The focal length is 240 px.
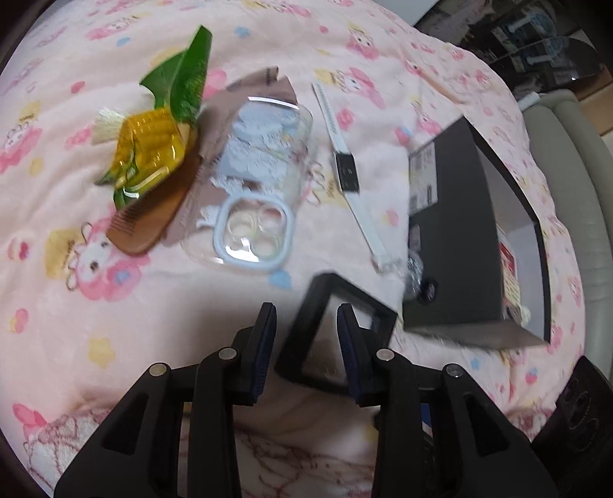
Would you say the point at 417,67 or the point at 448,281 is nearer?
the point at 448,281

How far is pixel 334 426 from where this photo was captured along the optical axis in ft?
0.479

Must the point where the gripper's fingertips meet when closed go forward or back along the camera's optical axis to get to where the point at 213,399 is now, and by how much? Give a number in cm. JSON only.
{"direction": "back", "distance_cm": 7.4}

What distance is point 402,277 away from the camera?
0.693ft

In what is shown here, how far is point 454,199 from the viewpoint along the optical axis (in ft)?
0.616

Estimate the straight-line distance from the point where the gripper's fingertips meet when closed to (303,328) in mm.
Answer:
21

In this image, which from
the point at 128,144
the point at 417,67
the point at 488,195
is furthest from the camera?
the point at 417,67

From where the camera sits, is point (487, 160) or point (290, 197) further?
point (487, 160)

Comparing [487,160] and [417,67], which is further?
[417,67]

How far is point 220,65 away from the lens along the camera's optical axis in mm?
184

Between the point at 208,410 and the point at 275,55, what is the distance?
32.2 cm

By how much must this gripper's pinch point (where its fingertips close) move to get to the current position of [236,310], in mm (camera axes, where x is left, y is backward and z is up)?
(42, -11, -2)

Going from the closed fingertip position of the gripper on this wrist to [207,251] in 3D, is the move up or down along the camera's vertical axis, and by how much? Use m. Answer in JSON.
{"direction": "up", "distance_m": 0.035}

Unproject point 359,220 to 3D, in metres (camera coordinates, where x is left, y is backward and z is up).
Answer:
(-0.050, -0.205, 0.028)

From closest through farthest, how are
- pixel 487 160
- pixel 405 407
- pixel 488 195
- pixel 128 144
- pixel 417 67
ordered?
pixel 405 407 → pixel 128 144 → pixel 488 195 → pixel 487 160 → pixel 417 67

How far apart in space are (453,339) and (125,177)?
12.84 inches

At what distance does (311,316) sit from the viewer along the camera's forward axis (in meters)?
0.149

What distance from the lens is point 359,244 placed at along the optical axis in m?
0.198

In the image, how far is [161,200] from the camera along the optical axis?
141 millimetres

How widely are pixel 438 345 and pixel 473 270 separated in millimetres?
108

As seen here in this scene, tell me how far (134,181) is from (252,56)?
0.673 feet

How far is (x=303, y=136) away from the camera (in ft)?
0.610

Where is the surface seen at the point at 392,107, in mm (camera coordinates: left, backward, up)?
(-132, -283, 214)

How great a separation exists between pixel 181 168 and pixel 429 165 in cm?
25.6

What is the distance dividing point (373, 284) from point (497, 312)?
0.106 m

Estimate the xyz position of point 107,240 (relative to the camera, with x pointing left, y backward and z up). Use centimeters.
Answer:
(13.7, -12.3, 0.8)

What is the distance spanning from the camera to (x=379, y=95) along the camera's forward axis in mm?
276
